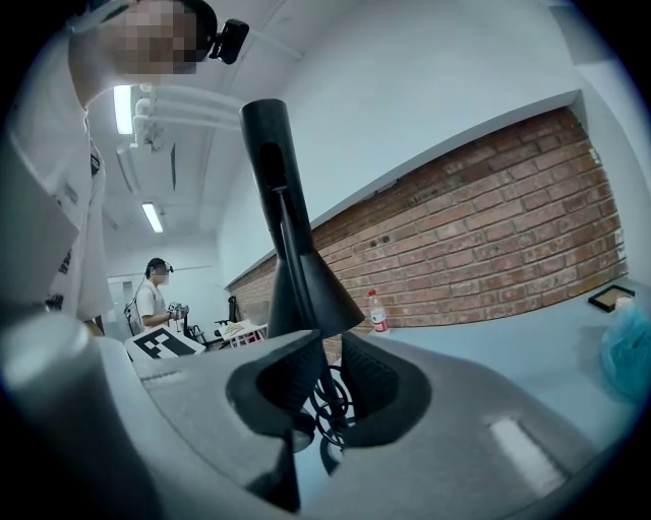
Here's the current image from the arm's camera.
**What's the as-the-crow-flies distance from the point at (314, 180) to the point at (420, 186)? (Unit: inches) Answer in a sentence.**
The actual distance between the point at (314, 180) and the point at (420, 186) is close to 21.6 in.

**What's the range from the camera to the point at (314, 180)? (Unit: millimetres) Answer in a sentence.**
The depth of the point at (314, 180) is 815 mm.

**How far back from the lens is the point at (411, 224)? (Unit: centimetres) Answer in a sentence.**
Seen from the camera, the point at (411, 224) lies at a depth of 61.9 cm.

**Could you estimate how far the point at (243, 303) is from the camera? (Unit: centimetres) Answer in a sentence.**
Seen from the camera, the point at (243, 303) lies at a depth of 266.9 cm.

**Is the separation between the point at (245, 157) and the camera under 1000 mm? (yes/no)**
no

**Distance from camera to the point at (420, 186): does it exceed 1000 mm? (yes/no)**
no

